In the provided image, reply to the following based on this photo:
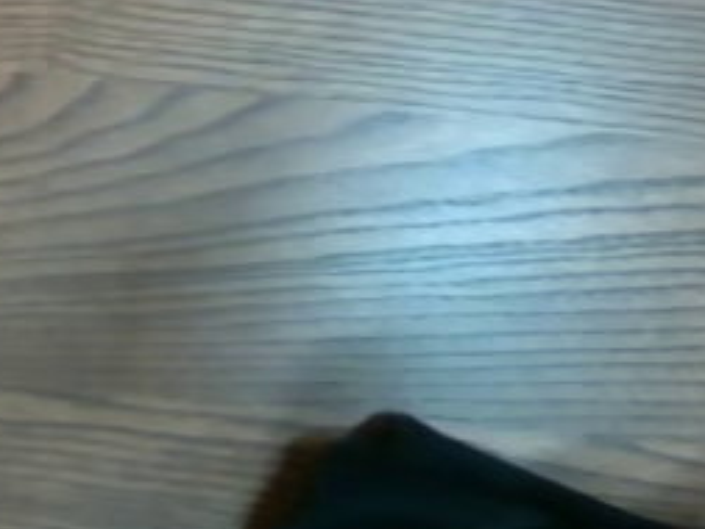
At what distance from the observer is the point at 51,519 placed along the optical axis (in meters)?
0.344

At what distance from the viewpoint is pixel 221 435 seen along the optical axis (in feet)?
1.145

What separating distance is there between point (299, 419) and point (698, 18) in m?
0.221

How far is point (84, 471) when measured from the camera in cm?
34.5

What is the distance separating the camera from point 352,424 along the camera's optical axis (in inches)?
13.89

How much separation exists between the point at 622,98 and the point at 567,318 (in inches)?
3.49

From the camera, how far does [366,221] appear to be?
0.354 metres

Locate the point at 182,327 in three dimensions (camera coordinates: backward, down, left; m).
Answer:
(-0.349, 0.025, 0.066)

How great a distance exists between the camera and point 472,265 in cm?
35.7

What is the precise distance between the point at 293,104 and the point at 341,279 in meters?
0.070

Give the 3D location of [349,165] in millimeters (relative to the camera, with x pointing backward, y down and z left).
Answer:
(-354, -38, 2)

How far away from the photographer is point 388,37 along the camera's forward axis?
0.356m

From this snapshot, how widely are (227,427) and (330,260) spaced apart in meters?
0.076

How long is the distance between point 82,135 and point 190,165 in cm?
4.3

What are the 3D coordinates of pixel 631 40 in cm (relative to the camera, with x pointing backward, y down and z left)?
(-36.2, -8.7, -10.8)

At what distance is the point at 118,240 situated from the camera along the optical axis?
0.347m

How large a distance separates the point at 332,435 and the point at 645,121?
17.4cm

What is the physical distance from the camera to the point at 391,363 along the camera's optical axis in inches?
13.94
